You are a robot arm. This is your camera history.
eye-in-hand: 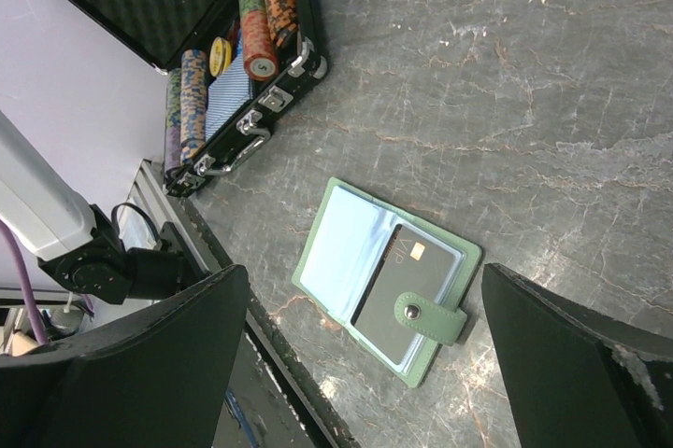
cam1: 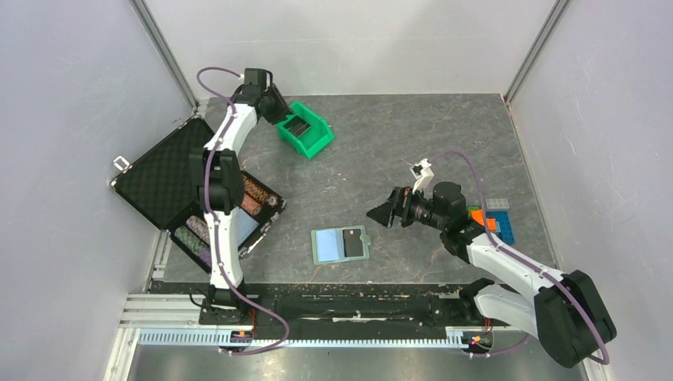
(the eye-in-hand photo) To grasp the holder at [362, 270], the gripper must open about 4.0in.
